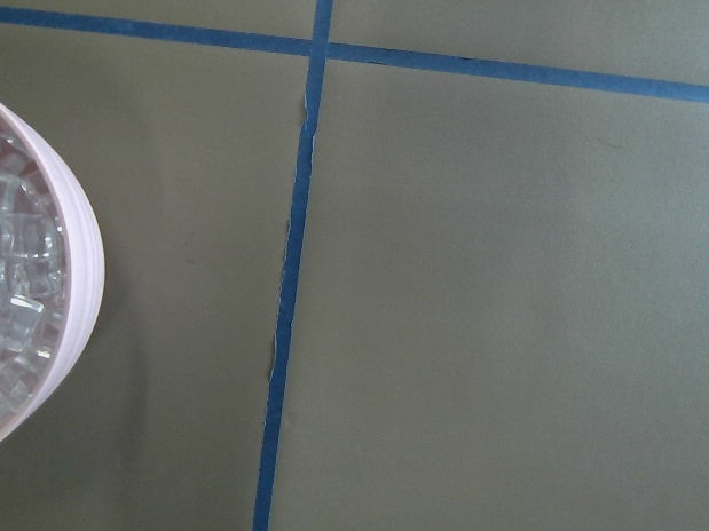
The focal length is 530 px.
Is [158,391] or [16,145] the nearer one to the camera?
[16,145]

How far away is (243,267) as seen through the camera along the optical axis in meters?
0.329

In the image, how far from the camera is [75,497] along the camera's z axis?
33.5cm

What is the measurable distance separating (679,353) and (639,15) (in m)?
0.209

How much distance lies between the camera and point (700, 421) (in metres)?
0.325

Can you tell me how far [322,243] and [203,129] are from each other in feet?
0.333

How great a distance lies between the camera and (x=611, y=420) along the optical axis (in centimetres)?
32.6

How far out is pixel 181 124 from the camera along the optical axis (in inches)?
12.92

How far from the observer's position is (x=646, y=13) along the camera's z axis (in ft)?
1.050

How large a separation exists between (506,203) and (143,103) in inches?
9.15

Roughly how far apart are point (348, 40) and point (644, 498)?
1.107 feet

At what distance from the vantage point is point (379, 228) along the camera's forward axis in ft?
1.073

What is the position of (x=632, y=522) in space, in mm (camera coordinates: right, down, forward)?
(173, 160, 327)

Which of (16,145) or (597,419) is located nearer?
(16,145)

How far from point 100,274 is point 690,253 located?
342 mm

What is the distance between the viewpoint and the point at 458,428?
1.078ft

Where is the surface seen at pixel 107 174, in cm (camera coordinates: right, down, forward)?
(-15.3, -5.7, 33.0)

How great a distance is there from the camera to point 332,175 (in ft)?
1.073

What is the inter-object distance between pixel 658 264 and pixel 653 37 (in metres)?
0.139

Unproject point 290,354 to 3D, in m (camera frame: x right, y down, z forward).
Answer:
(-0.040, 0.055, 0.330)
